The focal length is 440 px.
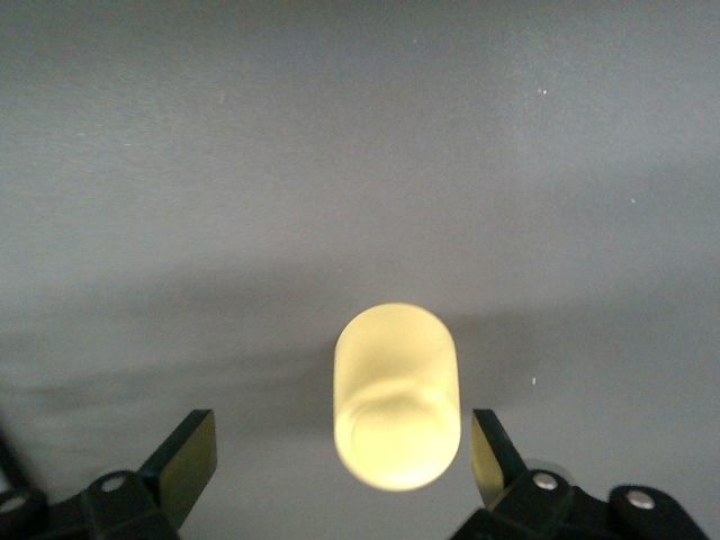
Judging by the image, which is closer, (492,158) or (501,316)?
(492,158)

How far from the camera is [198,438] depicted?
0.138 meters

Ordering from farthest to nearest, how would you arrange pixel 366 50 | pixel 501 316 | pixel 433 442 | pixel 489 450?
1. pixel 501 316
2. pixel 366 50
3. pixel 433 442
4. pixel 489 450

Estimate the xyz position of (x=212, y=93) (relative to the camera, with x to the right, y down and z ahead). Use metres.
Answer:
(-0.084, -0.099, 0.241)

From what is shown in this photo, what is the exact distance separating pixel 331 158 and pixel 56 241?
6.91 inches

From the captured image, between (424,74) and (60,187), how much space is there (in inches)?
8.72

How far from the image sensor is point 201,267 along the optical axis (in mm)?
265

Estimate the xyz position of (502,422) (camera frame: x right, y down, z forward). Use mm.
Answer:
(91, 99, 284)

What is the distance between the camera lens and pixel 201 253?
0.862 feet

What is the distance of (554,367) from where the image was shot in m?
0.274

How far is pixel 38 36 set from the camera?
0.237 meters

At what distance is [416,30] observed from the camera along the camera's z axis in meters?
0.231

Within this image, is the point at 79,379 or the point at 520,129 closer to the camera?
the point at 520,129

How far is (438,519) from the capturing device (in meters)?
0.303

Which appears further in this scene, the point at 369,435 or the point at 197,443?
the point at 369,435

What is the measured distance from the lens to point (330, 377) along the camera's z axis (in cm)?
28.0

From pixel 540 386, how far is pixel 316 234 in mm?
171

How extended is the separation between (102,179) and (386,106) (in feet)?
0.559

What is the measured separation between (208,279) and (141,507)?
18.3cm

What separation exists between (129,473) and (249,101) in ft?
0.646

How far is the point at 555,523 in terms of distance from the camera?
0.091m

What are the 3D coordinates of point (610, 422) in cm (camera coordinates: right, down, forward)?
(16.2, 9.9, 28.2)

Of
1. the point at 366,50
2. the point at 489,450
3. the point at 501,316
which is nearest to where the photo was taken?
the point at 489,450
